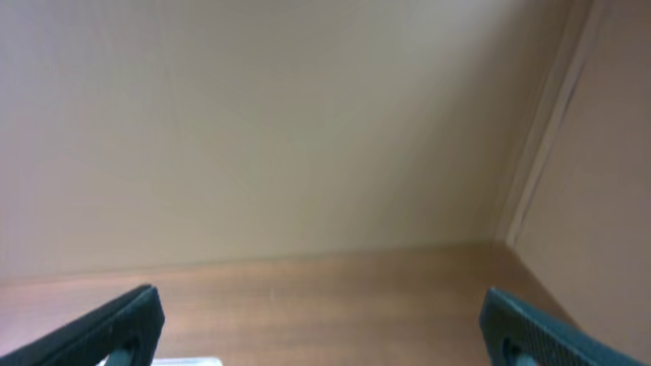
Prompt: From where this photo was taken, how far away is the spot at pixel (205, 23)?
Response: 54.0 cm, roughly.

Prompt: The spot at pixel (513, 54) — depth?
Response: About 61.9 cm.

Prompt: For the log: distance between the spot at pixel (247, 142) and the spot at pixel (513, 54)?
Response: They're about 53.7 cm apart.

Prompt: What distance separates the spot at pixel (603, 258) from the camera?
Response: It's roughly 59.0 cm from the lens.

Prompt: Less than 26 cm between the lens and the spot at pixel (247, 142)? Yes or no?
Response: no

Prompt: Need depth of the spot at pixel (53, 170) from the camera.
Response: Roughly 64.5 cm from the viewpoint.

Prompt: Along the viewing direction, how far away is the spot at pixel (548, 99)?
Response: Around 66.4 cm.

